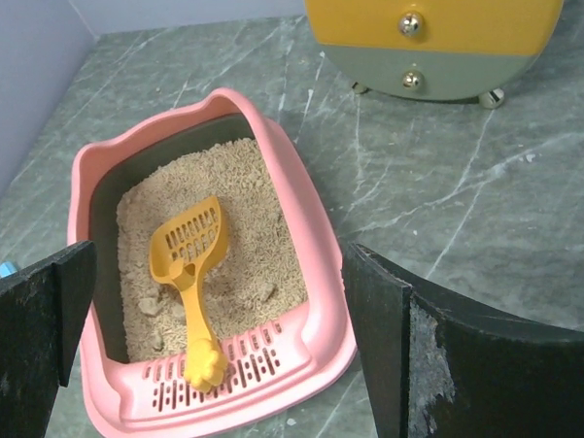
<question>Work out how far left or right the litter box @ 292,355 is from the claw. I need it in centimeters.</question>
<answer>From here, 5.3 centimeters to the right.</answer>
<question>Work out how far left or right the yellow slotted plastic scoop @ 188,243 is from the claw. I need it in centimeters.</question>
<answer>From here, 5.2 centimeters to the left.</answer>
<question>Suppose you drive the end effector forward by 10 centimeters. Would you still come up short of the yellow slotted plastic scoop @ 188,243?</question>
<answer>Yes</answer>
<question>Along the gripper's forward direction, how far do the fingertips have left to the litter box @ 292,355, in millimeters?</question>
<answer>46 millimeters or so.</answer>
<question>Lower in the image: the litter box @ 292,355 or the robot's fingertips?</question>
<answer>The litter box @ 292,355 is lower in the image.</answer>
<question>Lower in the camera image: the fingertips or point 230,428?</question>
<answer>In the camera image, point 230,428 appears lower than the fingertips.</answer>
